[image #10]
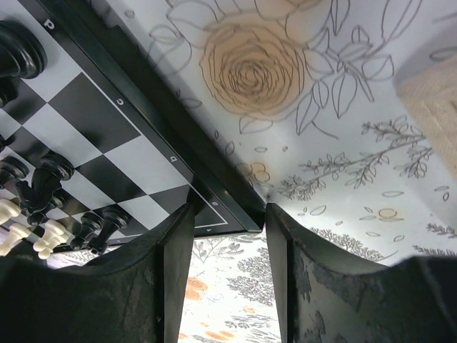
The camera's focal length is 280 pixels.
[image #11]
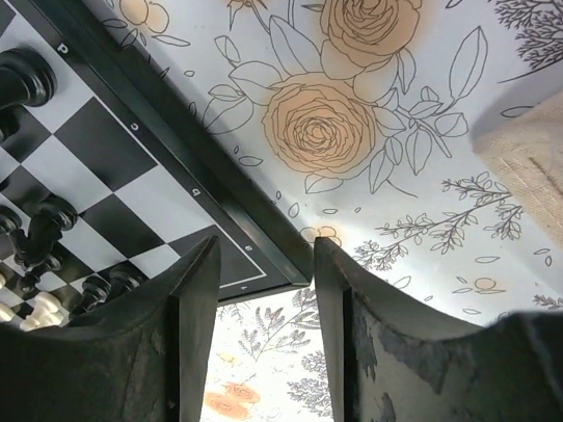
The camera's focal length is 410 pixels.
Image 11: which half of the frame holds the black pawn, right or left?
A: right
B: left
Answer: B
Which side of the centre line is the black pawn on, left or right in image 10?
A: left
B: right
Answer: A
